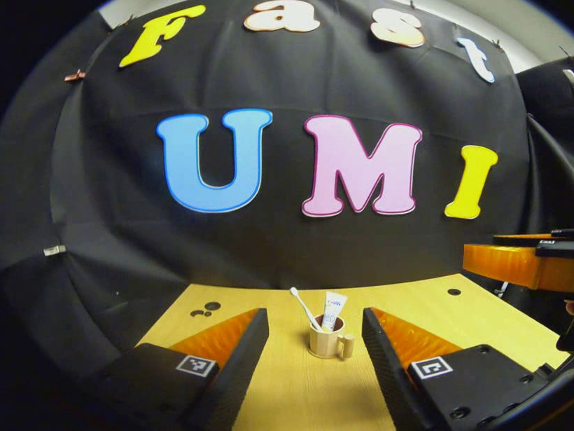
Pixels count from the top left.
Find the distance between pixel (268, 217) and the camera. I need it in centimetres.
About 64.7 centimetres.

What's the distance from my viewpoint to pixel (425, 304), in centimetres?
About 57.9 centimetres.

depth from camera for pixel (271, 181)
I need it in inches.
About 24.0 inches.

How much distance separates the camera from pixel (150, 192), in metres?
About 0.614 metres.

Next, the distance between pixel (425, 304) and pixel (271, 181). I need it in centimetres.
About 65.9 centimetres.

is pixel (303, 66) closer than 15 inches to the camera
No.

